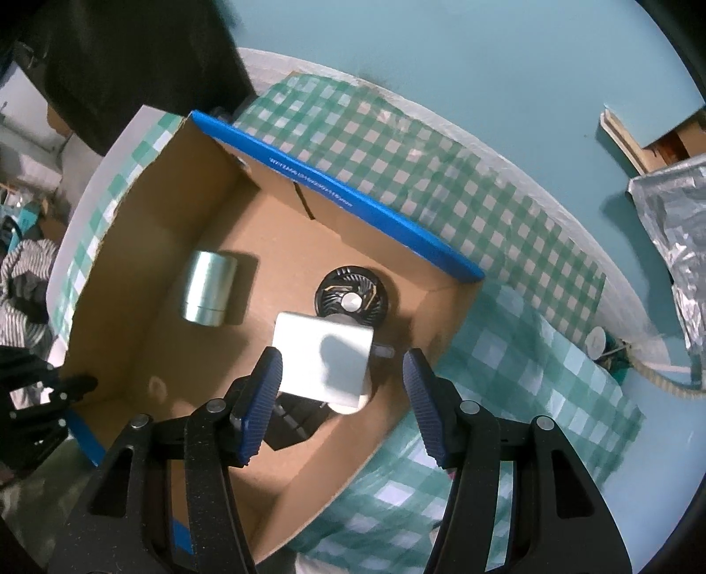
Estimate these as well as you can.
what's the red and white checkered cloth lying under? it's green and white, and it's under the cardboard box
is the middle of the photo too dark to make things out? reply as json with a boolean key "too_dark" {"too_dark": false}
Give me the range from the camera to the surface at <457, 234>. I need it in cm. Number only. 57.4
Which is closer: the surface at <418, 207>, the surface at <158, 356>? surface at <158, 356>
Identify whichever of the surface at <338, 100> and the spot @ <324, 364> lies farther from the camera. surface at <338, 100>
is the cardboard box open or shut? the box is open at the top, so you can see the things inside.
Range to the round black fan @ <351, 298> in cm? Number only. 21.1
